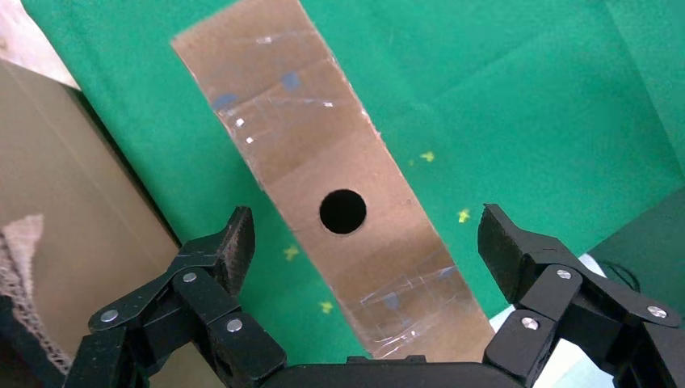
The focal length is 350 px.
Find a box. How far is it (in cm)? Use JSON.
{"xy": [307, 137], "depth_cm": 14.0}
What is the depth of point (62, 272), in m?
0.200
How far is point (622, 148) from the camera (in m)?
0.450
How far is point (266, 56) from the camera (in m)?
0.137
